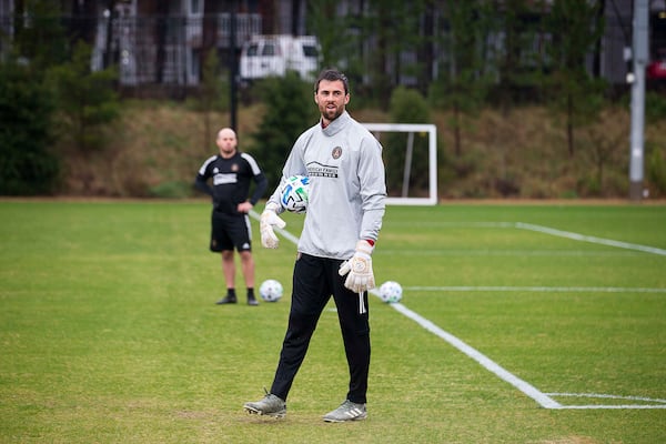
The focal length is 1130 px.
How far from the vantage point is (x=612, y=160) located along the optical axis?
44344 mm

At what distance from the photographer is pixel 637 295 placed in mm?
15039

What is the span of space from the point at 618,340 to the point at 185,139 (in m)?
34.1

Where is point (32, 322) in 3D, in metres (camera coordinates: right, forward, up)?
(-3.22, 12.09, -1.08)

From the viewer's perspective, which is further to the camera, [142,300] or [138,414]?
[142,300]

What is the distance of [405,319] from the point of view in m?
12.7

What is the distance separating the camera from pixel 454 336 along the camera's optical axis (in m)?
11.5

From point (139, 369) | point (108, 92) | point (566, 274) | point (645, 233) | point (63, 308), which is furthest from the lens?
point (108, 92)

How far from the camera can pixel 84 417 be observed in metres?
7.61

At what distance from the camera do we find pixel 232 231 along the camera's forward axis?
13.7 meters

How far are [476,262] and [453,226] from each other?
8.68m

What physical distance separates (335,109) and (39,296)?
8106 mm

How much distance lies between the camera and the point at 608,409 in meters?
8.11

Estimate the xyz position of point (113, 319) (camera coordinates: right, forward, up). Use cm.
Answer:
(-242, 1248, -107)

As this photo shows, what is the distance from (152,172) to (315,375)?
3382 centimetres

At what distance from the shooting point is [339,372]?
948 centimetres

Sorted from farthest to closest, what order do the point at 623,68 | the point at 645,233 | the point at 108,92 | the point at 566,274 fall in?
the point at 623,68 → the point at 108,92 → the point at 645,233 → the point at 566,274

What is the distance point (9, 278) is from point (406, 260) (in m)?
6.89

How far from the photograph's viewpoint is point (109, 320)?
1238 centimetres

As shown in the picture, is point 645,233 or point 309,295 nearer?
point 309,295

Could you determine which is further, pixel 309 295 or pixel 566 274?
pixel 566 274

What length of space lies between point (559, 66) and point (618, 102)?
4.20 m

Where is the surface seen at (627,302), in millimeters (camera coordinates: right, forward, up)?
(3751, 14367, -1024)
